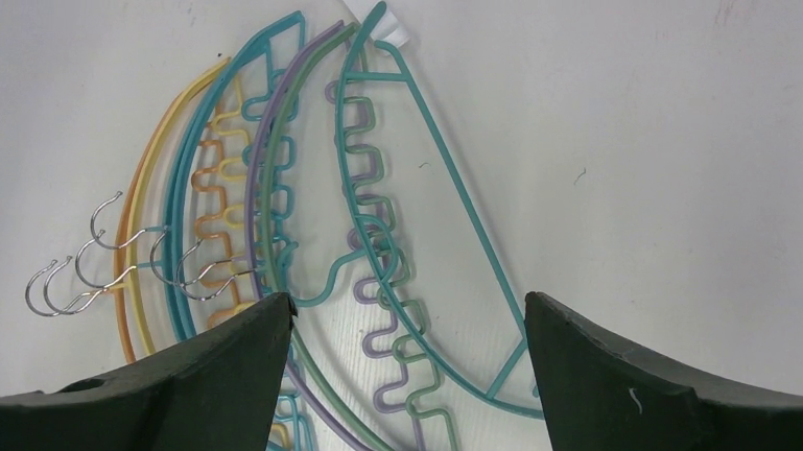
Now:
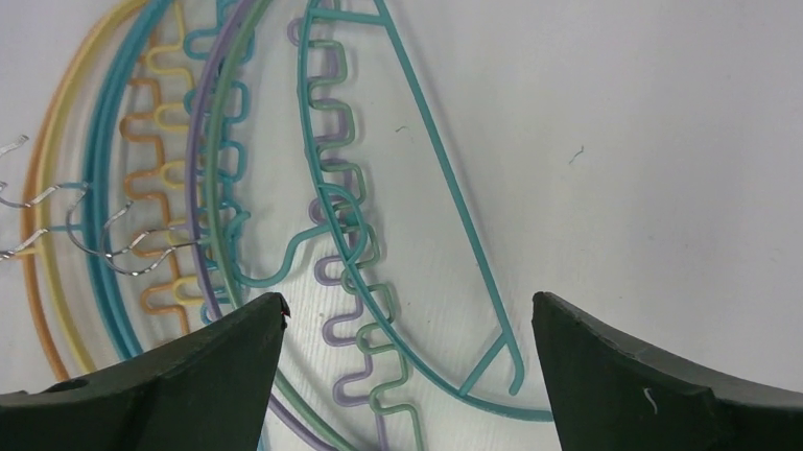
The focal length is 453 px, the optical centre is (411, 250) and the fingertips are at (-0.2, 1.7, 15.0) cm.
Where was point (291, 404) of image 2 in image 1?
[338, 412]
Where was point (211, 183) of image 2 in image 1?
[265, 221]
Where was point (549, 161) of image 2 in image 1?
[556, 183]
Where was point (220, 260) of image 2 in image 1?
[274, 286]
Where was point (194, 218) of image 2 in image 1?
[252, 251]
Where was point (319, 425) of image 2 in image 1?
[362, 430]
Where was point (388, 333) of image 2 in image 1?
[420, 343]
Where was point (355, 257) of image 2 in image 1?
[388, 276]
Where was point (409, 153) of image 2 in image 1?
[432, 185]
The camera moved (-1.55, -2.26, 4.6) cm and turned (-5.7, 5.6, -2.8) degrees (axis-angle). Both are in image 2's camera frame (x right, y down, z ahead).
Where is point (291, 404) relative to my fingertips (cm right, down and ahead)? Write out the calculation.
In image 1: (338, 412)
Lens distortion: small
Corrected for the turn = (338, 412) rotated by (5.7, -5.6, 2.8) degrees = (288, 361)
Parallax in y = 361 − 404 = -43 px
Pixels from centre = 361 − 250 = 111 px
Depth = (focal length × move down − pixels from centre × move ahead) ÷ parallax = (453 × (-2.26) − 111 × 4.6) ÷ (-43) = (-1023.78 − 510.6) ÷ (-43) = -1534.38 ÷ (-43) = 35.7 cm
Right of the camera = (x − centre x) × depth ÷ focal length = (291 − 411) × 35.7 ÷ 453 = -9.5 cm
Down from the camera = (y − centre y) × depth ÷ focal length = (404 − 250) × 35.7 ÷ 453 = 12.1 cm
From the fingertips = (right, down, depth) − fingertips = (-9.5, 12.1, 35.7) − (-0.2, 1.7, 15.0) = (-9.3, 10.4, 20.7) cm
Between the fingers? no
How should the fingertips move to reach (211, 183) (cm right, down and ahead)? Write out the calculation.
In image 1: (265, 221)
Lens distortion: small
Corrected for the turn = (265, 221) rotated by (5.7, -5.6, 2.8) degrees = (215, 165)
Parallax in y = 165 − 183 = -18 px
Pixels from centre = 165 − 250 = -85 px
Depth = (focal length × move down − pixels from centre × move ahead) ÷ parallax = (453 × (-2.26) − (-85) × 4.6) ÷ (-18) = (-1023.78 − (-391)) ÷ (-18) = -632.78 ÷ (-18) = 35.2 cm
Right of the camera = (x − centre x) × depth ÷ focal length = (211 − 411) × 35.2 ÷ 453 = -15.5 cm
Down from the camera = (y − centre y) × depth ÷ focal length = (183 − 250) × 35.2 ÷ 453 = -5.2 cm
From the fingertips = (right, down, depth) − fingertips = (-15.5, -5.2, 35.2) − (-0.2, 1.7, 15.0) = (-15.3, -6.9, 20.2) cm
Between the fingers? no
